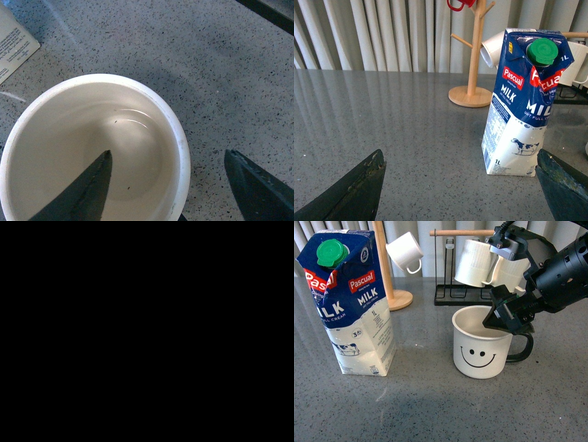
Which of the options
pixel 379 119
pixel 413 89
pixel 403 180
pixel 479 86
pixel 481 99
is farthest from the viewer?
pixel 479 86

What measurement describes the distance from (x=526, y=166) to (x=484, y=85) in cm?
40.2

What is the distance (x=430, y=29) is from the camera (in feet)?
2.082

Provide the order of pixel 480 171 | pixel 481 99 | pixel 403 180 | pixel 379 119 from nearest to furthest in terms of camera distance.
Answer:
pixel 403 180, pixel 480 171, pixel 379 119, pixel 481 99

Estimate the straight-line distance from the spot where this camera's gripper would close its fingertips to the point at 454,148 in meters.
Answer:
0.237

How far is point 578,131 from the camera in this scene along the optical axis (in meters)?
0.399

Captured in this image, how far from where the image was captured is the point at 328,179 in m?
0.263

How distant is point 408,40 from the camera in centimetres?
65.9

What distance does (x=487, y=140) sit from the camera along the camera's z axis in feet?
0.973

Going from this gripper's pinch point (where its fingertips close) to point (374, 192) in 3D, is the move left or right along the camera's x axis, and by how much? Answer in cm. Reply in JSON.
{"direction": "left", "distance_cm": 4.1}

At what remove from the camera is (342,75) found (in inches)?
25.76

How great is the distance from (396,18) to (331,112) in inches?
15.10

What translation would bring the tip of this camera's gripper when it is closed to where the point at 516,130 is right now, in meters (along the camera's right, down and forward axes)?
(0.083, 0.000, 0.122)

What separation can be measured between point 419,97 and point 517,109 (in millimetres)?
335

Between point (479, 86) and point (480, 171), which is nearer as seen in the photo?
point (480, 171)

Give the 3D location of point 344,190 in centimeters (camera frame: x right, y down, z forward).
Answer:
(-3.6, 2.9, 6.8)

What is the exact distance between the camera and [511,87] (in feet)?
0.780

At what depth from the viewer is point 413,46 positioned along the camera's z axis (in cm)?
66.7

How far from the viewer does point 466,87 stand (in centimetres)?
55.3

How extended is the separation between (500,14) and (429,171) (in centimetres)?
55.7

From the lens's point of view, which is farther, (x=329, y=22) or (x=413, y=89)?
(x=329, y=22)

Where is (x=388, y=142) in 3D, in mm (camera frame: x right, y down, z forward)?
(-97, 55, 341)

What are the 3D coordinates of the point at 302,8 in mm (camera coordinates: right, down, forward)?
(-457, -344, 600)

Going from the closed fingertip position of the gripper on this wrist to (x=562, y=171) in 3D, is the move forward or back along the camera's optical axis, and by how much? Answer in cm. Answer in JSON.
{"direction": "back", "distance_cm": 2.3}

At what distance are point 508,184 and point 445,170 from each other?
95 mm

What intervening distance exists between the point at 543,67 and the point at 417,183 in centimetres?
22.0

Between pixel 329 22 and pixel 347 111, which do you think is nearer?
pixel 347 111
